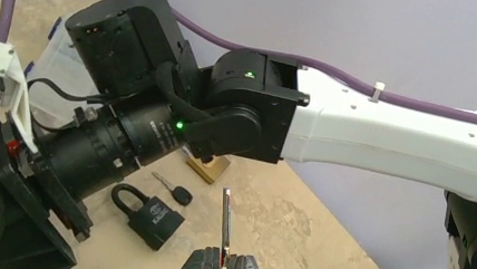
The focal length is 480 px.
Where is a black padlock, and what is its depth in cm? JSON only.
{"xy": [156, 219], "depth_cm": 55.4}
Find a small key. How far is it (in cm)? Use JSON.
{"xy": [179, 193], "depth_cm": 64.2}
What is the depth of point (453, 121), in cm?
36.2
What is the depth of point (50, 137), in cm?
34.7
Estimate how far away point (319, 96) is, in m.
0.344
